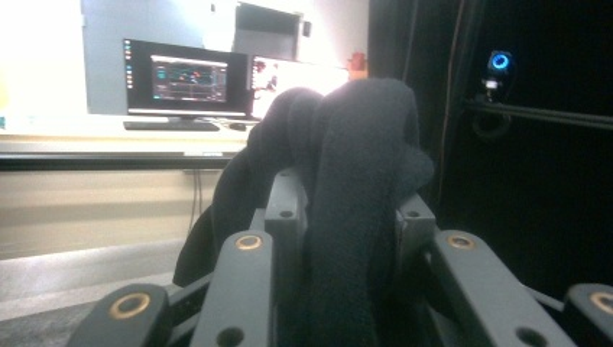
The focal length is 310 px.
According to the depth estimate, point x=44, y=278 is 1.46 meters from the camera.
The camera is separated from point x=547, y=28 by 1.27 meters.
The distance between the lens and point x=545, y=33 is 1.28 meters.
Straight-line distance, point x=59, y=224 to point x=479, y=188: 1.83 meters.
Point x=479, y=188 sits 1.49 meters from the camera.
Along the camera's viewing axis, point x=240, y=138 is 1.52 meters out.
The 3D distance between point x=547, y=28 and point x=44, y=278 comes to 2.48 meters.
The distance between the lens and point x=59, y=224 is 1.24 meters.
